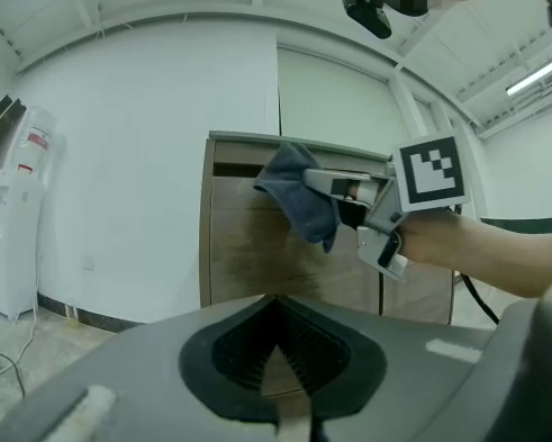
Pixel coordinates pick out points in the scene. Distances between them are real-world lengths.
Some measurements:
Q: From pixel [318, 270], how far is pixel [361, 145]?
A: About 131.2 cm.
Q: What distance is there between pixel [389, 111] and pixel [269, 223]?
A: About 204.9 cm.
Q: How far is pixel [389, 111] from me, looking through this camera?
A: About 143.4 cm.
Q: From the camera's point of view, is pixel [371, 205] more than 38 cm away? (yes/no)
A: No.
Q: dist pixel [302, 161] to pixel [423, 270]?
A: About 47.1 cm.
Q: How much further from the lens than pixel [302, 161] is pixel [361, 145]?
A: About 101.0 cm.
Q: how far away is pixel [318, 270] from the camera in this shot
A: About 32.1 cm.
